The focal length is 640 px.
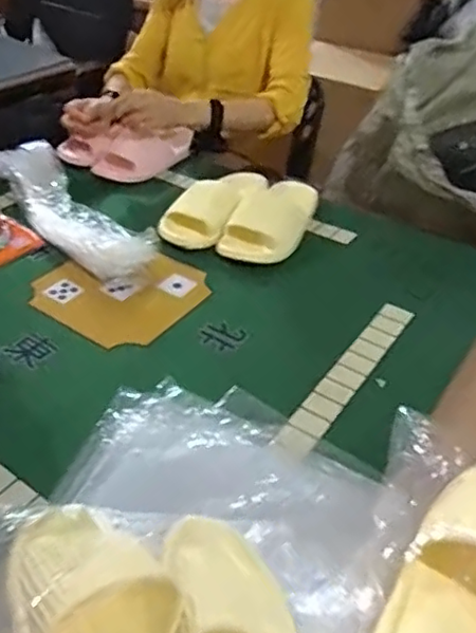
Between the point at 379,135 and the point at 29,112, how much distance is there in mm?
676

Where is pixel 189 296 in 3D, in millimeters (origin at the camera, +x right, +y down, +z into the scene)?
(-69, -29, 873)

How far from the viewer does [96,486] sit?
597 millimetres

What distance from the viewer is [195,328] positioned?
0.818 meters

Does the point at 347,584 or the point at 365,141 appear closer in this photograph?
the point at 347,584

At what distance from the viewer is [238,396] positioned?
28.45 inches

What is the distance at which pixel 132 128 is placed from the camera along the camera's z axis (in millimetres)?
1124

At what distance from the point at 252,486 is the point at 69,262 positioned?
1.452ft

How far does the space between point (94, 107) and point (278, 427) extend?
709 millimetres

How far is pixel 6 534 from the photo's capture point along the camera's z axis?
1.593ft

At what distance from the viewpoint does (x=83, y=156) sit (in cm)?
115.5

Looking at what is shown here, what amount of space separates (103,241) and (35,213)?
0.537ft

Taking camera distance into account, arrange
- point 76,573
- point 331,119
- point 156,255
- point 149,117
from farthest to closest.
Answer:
point 331,119
point 149,117
point 156,255
point 76,573

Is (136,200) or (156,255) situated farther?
(136,200)

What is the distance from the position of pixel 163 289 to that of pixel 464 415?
403mm

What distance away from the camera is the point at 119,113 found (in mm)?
1072

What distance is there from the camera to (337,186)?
1129 mm

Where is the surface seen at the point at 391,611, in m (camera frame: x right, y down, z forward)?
(0.116, 0.228, 0.530)

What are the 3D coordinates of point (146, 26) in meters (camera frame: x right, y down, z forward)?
(-0.196, -0.616, 1.313)

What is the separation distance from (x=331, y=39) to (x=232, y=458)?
6.672 feet

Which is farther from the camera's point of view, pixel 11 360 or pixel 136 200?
pixel 136 200

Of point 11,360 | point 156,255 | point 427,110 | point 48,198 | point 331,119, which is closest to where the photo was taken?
point 11,360

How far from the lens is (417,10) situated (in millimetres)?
2213
